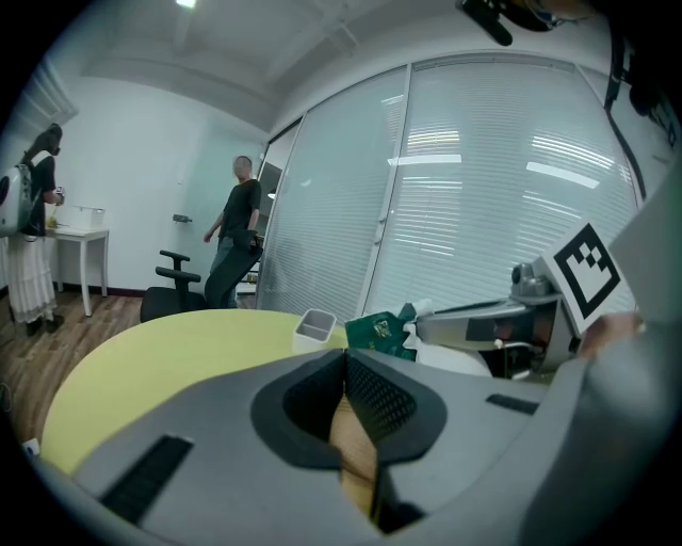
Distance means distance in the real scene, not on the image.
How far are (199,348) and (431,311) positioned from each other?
445mm

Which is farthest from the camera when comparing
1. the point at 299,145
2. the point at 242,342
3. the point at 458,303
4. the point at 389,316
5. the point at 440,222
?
the point at 299,145

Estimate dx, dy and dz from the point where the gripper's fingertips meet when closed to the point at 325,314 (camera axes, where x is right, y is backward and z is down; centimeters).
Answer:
(-5.0, -36.1, 7.2)

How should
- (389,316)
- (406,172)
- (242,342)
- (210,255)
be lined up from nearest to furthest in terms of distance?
1. (389,316)
2. (242,342)
3. (406,172)
4. (210,255)

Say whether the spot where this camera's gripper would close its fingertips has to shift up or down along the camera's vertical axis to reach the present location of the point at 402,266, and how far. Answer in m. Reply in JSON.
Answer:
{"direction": "up", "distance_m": 0.078}

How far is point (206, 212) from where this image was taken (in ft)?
4.905

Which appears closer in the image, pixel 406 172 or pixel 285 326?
pixel 285 326

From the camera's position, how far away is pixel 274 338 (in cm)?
41.2

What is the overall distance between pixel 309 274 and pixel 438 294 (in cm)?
66.6

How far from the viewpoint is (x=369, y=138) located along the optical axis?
0.717 metres

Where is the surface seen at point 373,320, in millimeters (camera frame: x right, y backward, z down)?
(32, -146, 46)

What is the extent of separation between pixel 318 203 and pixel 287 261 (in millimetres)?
448

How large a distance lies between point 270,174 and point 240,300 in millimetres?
1913

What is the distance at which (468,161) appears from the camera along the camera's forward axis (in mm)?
428

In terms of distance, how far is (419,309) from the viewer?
15.3 cm

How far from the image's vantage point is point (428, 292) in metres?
0.517

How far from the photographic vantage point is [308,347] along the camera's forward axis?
365mm

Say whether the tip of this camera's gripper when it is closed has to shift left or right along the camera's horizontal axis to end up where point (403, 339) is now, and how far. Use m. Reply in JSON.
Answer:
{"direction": "right", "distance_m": 0.052}

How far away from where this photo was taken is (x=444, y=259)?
48.9cm

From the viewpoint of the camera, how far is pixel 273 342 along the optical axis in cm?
39.3

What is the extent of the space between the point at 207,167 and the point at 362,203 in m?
1.990

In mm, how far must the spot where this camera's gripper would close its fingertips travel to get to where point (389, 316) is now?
53

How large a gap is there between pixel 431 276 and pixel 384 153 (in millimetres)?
623

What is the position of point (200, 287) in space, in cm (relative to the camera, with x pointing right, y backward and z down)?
(-170.7, -160.0, 18.4)

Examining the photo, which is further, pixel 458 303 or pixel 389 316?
pixel 458 303

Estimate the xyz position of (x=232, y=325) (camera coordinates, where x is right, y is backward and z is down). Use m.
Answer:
(-0.313, -0.406, 0.157)
